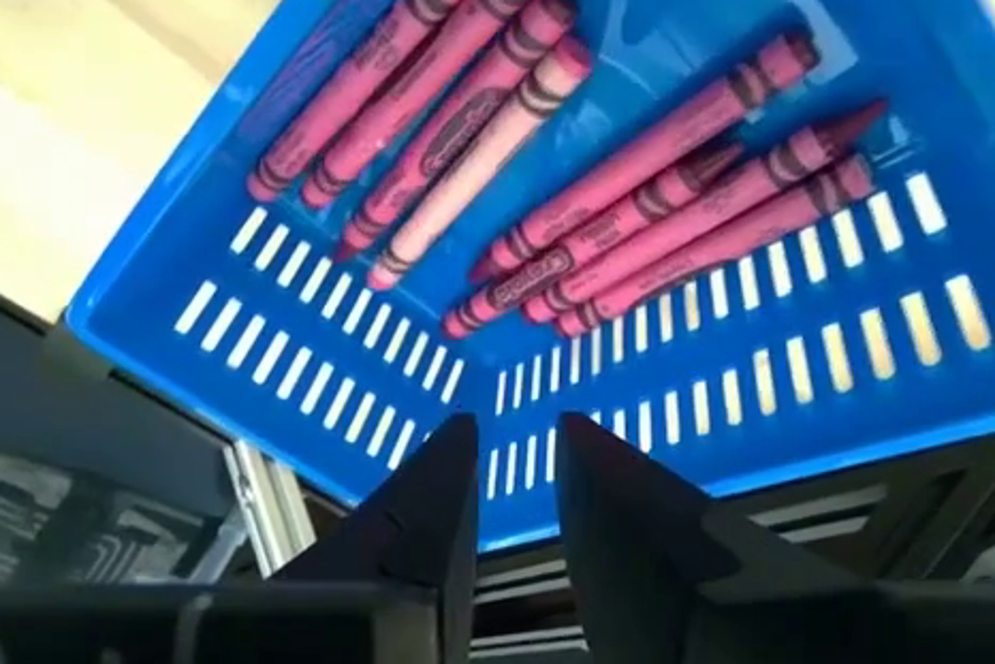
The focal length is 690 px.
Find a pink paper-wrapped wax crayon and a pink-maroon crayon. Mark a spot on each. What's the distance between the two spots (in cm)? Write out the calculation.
Pink paper-wrapped wax crayon: at (539, 26), depth ≈ 12.5 cm
Pink-maroon crayon: at (842, 184), depth ≈ 13.2 cm
Offset across the image ≈ 6.5 cm
Depth offset = 13.2 − 12.5 = 0.7 cm
Straight-line distance = √(offset across the image² + depth offset²) = √(6.5² + 0.7²) = 6.5 cm
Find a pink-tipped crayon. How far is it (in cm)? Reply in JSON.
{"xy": [558, 75], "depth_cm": 13.0}
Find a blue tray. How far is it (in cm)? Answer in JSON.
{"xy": [927, 323], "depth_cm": 11.5}
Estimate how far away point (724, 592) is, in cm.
5.9
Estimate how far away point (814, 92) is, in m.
0.13
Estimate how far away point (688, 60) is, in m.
0.13
